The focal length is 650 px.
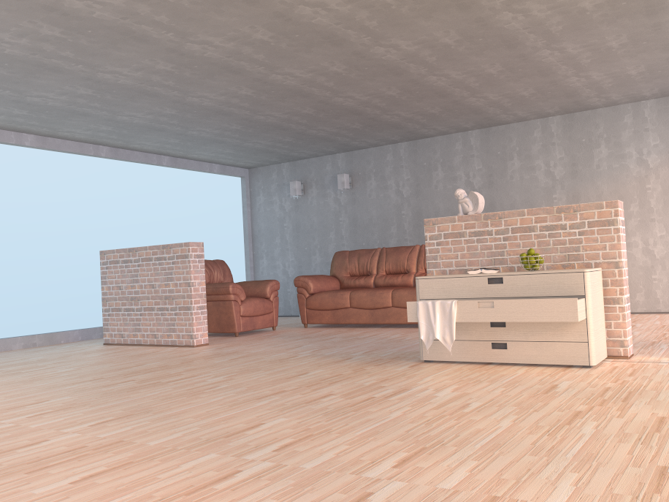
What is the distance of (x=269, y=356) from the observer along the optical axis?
5.44 m

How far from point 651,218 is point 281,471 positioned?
6.66 metres

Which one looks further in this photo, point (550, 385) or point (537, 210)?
point (537, 210)

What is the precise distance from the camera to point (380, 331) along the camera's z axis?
7127 millimetres

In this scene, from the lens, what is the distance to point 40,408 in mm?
3604

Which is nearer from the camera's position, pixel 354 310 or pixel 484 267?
pixel 484 267

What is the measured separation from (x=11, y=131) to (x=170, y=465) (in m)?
6.18

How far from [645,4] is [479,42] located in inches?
47.5

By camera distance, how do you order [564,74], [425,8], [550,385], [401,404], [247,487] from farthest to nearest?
[564,74] → [425,8] → [550,385] → [401,404] → [247,487]

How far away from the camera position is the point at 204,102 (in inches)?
259

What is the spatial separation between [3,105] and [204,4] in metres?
3.14

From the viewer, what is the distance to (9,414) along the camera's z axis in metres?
3.48

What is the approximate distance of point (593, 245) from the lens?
175 inches

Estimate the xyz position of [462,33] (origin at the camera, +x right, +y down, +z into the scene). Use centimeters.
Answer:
(99, -169, 504)

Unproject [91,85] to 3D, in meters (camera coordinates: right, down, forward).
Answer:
(-2.19, -1.49, 5.81)

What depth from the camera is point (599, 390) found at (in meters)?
3.34

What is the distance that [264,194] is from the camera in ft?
34.8

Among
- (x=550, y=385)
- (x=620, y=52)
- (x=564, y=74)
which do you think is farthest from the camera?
(x=564, y=74)

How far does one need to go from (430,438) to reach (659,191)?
6.14m

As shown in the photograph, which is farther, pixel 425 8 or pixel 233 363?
pixel 233 363

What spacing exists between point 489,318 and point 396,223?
5.26 metres

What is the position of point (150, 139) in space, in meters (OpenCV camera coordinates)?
(-2.31, -1.41, 8.12)

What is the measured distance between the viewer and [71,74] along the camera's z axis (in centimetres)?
548
